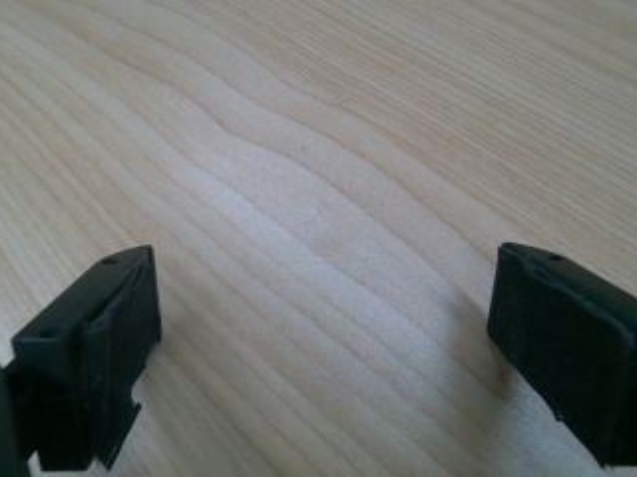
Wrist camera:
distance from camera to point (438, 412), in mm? 96 millimetres.
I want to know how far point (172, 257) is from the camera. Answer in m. 0.109 metres.
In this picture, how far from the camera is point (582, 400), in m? 0.070 metres.
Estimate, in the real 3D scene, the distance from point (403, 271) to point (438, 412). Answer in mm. 34 millimetres.
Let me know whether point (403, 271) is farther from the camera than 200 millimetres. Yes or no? No.
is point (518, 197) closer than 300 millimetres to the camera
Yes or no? Yes.
